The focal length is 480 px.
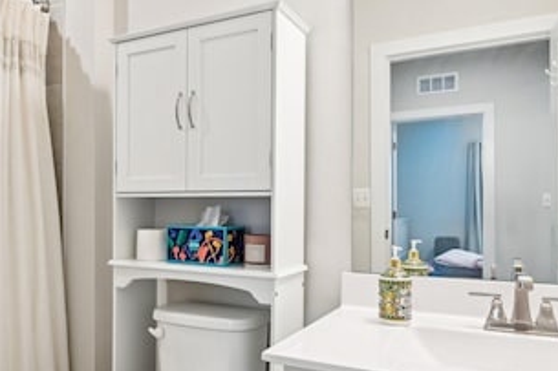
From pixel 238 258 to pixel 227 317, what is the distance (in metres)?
0.21

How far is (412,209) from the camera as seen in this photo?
1486mm

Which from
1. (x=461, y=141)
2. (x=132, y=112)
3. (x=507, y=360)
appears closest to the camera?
(x=507, y=360)

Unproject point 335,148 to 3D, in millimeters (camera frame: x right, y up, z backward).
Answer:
(181, 116, -1624)

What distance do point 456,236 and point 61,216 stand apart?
1.56 m

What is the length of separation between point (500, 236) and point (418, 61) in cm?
57

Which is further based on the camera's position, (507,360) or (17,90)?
(17,90)

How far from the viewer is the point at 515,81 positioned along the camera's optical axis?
54.9 inches

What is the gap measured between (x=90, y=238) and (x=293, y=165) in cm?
94

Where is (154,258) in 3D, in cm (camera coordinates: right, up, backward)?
(-46, -27, -170)

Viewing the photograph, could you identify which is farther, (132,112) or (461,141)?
(132,112)

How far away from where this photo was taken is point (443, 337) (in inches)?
47.8

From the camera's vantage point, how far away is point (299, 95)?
5.25 ft

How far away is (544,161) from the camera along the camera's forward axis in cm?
136

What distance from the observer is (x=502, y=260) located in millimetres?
1378

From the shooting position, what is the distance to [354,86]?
5.23 feet

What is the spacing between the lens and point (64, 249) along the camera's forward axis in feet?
6.52

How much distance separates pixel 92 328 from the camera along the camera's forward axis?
6.24 feet

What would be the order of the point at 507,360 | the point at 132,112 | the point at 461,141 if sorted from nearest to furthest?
the point at 507,360 < the point at 461,141 < the point at 132,112

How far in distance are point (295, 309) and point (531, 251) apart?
70cm

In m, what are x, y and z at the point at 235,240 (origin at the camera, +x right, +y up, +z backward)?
(-0.16, -0.19, -1.65)

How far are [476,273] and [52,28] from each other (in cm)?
192

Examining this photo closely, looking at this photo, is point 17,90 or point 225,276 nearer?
point 225,276
